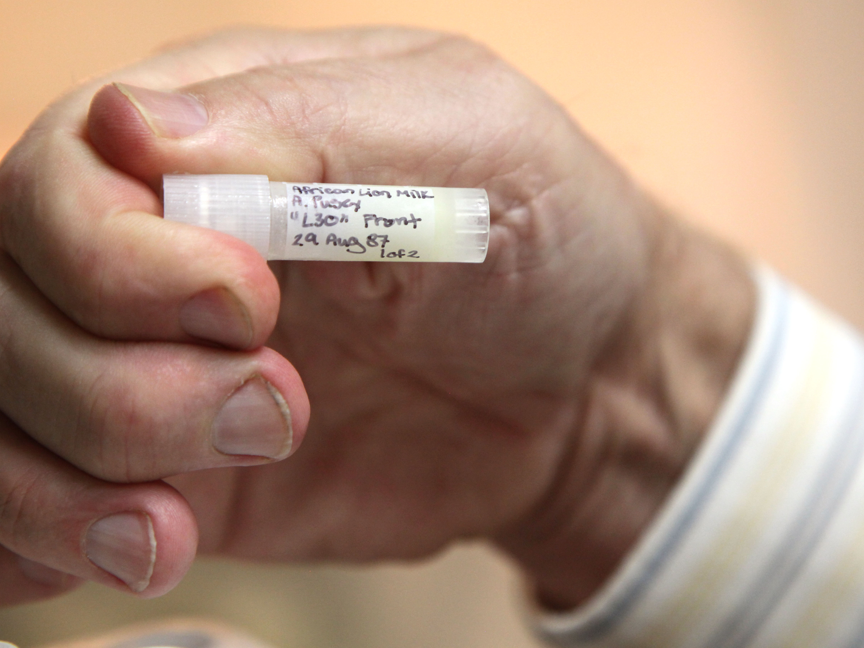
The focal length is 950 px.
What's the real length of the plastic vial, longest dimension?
It's about 1.9 inches long.
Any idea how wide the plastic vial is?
I'd say 0.4 inches.
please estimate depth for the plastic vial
5.5 inches.
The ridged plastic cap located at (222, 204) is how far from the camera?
It's roughly 5.3 inches from the lens.
